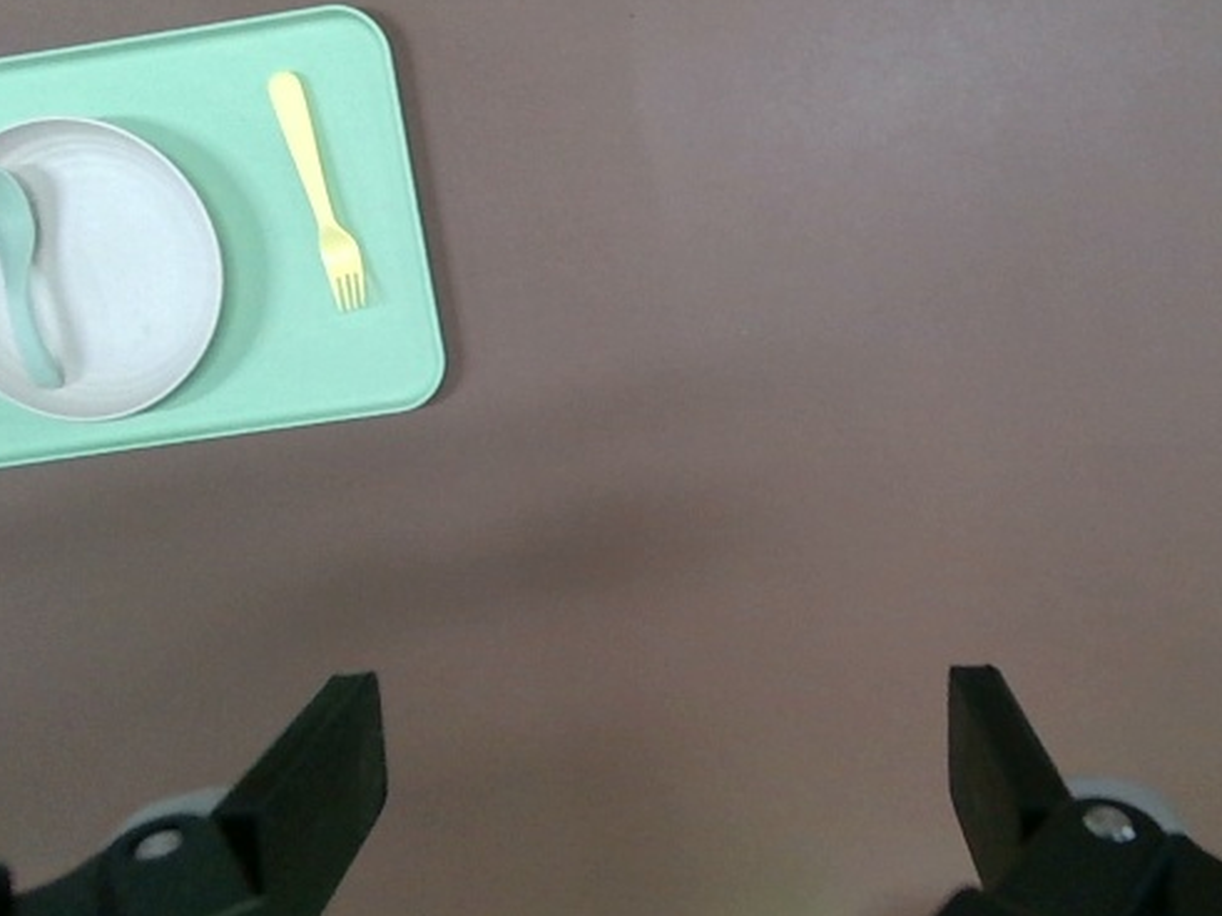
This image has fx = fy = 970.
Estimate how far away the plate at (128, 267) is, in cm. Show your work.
Real size ≈ 20.0 cm
Opposite edges: (75, 120), (75, 421)
Size in the image = 421 - 120 = 301 px
Distance from the camera = focal length × real size / size in the image = 970 × 20.0 / 301 = 64.5 cm
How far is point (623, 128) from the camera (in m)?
0.620
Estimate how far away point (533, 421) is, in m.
0.645
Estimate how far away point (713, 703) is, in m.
0.665
